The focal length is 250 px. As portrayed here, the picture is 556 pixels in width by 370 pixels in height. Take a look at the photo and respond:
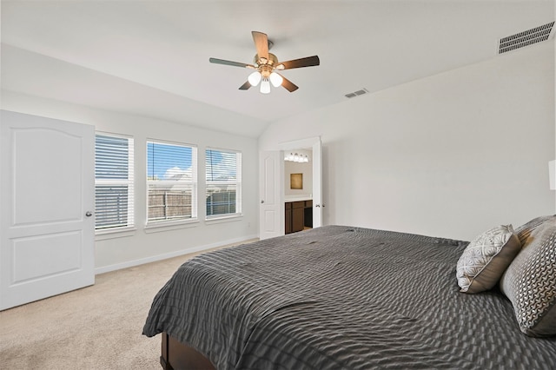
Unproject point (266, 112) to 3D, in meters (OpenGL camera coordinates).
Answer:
(-0.23, 1.39, -4.75)

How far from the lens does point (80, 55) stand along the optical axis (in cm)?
260

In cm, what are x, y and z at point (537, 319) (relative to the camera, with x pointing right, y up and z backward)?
(80, -41, -76)

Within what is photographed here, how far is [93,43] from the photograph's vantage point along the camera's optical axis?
7.83 feet

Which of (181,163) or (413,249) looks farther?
(181,163)

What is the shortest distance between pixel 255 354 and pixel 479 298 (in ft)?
3.21

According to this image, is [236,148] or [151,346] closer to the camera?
[151,346]

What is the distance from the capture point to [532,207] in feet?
8.50

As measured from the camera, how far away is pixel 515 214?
2.68 meters

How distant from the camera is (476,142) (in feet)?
9.59

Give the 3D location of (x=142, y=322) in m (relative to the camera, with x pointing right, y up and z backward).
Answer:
(-1.26, -1.29, -2.31)

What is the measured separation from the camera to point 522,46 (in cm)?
252

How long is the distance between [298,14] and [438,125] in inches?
90.9

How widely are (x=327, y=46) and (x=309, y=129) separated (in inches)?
86.3

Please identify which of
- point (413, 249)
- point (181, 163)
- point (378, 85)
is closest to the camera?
point (413, 249)

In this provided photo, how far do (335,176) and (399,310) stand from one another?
3360 millimetres

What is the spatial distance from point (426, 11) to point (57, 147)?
4082 mm

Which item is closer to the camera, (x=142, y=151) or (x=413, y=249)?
(x=413, y=249)

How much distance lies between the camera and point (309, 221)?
292 inches

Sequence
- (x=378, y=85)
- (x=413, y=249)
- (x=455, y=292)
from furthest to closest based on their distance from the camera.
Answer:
(x=378, y=85), (x=413, y=249), (x=455, y=292)

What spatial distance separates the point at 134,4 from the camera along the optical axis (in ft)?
6.29

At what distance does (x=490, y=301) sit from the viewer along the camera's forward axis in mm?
1031

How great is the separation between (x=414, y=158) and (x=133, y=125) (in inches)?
168
